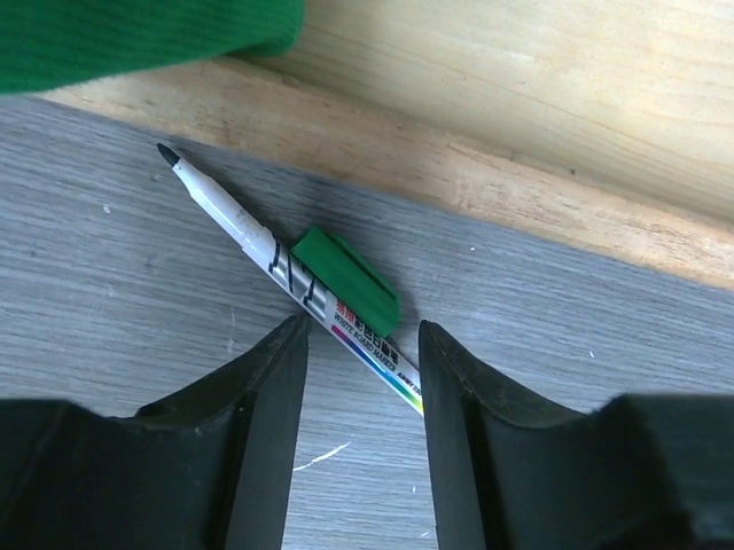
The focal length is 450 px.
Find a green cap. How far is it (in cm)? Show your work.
Location: (344, 280)
Endpoints: (303, 232), (399, 323)
Span in pixels = sqrt((399 - 303)**2 + (323 - 232)**2) = 132 px
True span ~ 4.2 cm
Distance from the camera = focal length * true span / span in pixels = 450 * 4.2 / 132 = 14.3 cm
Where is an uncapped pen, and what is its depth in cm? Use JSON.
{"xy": [229, 213], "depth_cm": 13.1}
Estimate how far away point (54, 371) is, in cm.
14.1
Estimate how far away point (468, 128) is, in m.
0.141
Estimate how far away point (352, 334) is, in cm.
14.5
